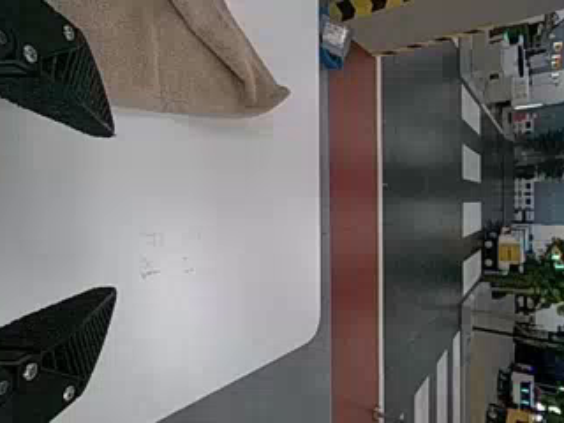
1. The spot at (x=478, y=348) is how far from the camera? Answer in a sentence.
The distance between the camera and the spot at (x=478, y=348) comes out to 7.00 m.
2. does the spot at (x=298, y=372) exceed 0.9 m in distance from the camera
Yes.
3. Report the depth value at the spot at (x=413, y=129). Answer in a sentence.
Measured from the camera, the spot at (x=413, y=129) is 3.94 m away.
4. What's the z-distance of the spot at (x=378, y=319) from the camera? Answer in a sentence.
The spot at (x=378, y=319) lies at roughly 3.11 m from the camera.
